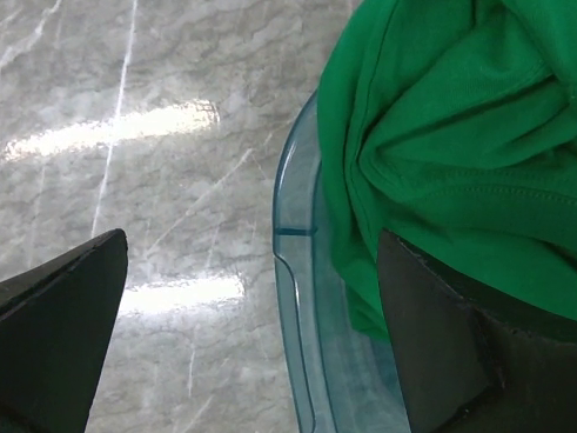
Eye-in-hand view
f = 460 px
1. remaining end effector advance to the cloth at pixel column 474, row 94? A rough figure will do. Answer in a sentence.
In the gripper's forward direction, the gap from the tips to the cloth at pixel column 474, row 94 measures 4 cm.
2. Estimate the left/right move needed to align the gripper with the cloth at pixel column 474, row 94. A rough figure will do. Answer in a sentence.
The horizontal offset in the image from the tool tip to the cloth at pixel column 474, row 94 is 7 cm to the right.
